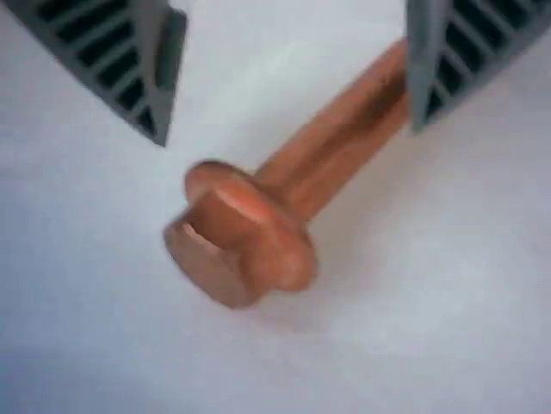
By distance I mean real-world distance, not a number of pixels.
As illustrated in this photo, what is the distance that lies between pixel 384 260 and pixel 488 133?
0.061m

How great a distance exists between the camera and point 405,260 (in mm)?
163

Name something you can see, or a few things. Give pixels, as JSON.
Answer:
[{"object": "bolt", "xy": [258, 233]}]

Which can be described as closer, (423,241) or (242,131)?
(242,131)

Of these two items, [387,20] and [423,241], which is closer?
[387,20]

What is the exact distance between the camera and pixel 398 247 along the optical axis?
15.9 cm

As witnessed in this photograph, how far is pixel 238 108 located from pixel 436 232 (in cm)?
9.7

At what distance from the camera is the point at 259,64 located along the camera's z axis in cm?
10.6

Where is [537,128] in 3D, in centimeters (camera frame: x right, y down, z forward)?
(9.4, -2.5, 13.5)

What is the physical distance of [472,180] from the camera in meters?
0.145

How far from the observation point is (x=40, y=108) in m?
0.103

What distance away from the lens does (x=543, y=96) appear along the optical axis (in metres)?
0.127

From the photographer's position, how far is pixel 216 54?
0.339 ft

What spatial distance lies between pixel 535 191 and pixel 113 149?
153 millimetres

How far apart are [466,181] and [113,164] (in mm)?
122

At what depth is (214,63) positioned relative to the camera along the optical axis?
10.4cm

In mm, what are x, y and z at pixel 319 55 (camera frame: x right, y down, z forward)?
(15, -40, 108)
